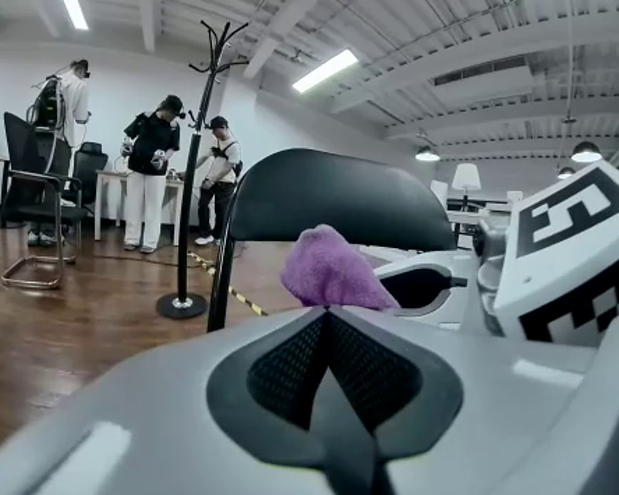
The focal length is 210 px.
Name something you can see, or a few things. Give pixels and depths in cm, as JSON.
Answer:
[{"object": "cloth", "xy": [333, 272], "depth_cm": 14.8}]

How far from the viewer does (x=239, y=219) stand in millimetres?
296

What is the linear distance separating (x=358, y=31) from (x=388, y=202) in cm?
293.8

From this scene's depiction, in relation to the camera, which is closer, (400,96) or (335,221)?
(335,221)

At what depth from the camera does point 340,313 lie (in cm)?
10.5

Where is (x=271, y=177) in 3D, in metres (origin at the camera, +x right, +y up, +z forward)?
(-0.064, 0.112, 0.327)

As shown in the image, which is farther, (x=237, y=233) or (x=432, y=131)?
(x=432, y=131)

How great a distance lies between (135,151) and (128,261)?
1.009 m

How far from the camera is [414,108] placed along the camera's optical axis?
3294 millimetres

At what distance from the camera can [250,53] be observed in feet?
7.611

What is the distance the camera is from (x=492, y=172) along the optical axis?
11.728ft

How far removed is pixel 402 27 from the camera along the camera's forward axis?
1.511m

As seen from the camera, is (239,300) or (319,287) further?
(239,300)

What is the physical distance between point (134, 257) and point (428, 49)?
4.167 meters

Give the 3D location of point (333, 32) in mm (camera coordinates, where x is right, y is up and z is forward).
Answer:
(280, 2686, 1805)

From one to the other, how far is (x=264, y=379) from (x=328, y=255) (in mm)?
91

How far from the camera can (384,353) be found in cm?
7.5

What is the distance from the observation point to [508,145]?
309.2 centimetres
